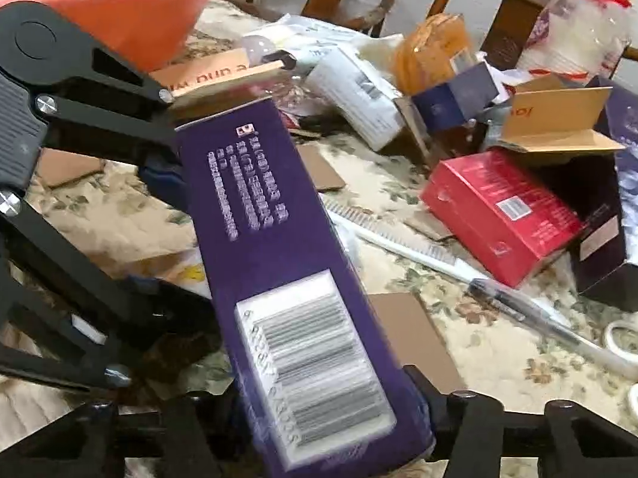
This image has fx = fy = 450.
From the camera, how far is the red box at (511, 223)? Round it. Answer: 25 centimetres.
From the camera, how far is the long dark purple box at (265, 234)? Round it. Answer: 11 centimetres.
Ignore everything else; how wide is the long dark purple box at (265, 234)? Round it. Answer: 3 centimetres.
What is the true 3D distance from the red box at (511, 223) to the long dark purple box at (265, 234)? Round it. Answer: 19 centimetres.
